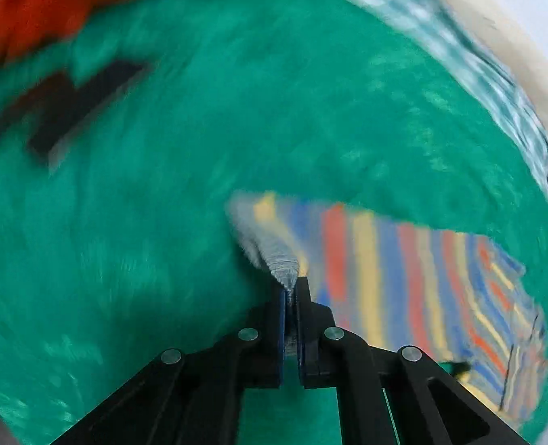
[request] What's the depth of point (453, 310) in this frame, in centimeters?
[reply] It's about 16.4 centimeters away.
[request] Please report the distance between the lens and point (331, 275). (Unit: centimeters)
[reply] That's 13.8 centimeters.
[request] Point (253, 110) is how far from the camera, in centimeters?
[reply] Approximately 18.3 centimeters.
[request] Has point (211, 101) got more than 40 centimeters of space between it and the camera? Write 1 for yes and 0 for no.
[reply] 0
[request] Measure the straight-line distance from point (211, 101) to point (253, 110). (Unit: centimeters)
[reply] roughly 3.4 centimeters
